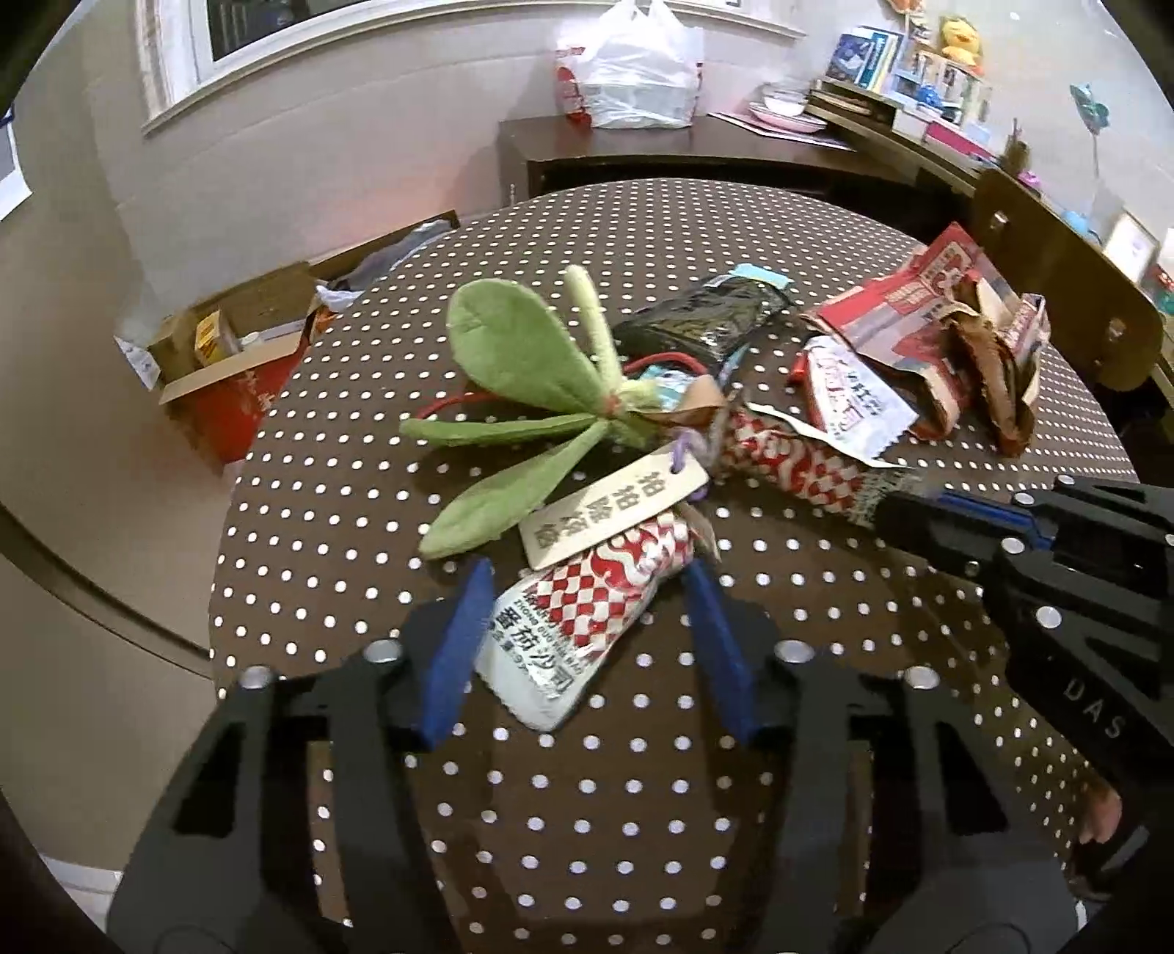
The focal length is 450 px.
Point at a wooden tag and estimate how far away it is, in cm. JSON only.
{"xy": [613, 511], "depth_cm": 13.1}
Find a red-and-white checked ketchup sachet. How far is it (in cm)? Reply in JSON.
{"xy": [580, 610], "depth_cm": 11.6}
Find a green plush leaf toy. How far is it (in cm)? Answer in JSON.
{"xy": [514, 382], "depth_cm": 14.3}
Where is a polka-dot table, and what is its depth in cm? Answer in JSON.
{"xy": [588, 808], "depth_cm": 8.8}
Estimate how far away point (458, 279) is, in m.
0.23
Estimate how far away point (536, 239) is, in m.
0.26
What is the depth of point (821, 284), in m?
0.24
